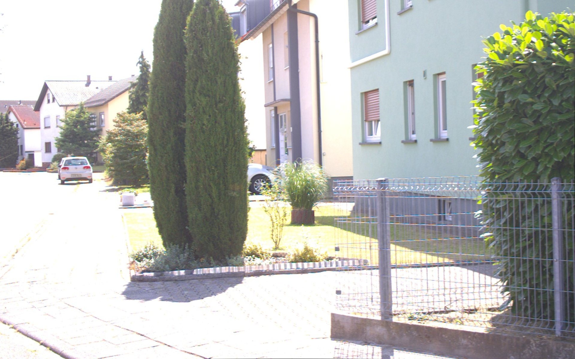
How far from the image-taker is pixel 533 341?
7.06 meters

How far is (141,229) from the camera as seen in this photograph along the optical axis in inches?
793

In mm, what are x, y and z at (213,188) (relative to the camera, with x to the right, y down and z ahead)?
(-868, 145, 12330)

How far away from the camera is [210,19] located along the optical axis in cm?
1247

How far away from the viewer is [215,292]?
11218 millimetres

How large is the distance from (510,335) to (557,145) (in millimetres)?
1405

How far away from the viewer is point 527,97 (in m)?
7.24

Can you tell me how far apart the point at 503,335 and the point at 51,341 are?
3.96 m

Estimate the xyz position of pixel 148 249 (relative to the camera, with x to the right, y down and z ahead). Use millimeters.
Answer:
(-2160, 1154, 16217)

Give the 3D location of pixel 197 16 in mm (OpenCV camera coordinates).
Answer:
(-1113, -2009, 13016)

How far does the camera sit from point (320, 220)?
20.6 meters

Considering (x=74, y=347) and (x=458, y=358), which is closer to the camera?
(x=458, y=358)

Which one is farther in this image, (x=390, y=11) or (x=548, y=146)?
(x=390, y=11)

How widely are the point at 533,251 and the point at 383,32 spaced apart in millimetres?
17281

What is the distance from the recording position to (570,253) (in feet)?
21.7

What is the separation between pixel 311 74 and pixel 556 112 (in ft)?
92.9

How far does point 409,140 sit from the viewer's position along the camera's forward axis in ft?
72.9

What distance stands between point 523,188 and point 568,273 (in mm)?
914

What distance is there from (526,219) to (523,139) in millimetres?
569

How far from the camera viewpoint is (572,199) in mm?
6792

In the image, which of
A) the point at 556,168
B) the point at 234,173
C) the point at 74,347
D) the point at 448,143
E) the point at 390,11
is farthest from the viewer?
the point at 390,11

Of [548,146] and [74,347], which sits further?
[74,347]

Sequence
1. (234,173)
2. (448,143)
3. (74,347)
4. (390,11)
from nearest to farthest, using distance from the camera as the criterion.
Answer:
(74,347) < (234,173) < (448,143) < (390,11)
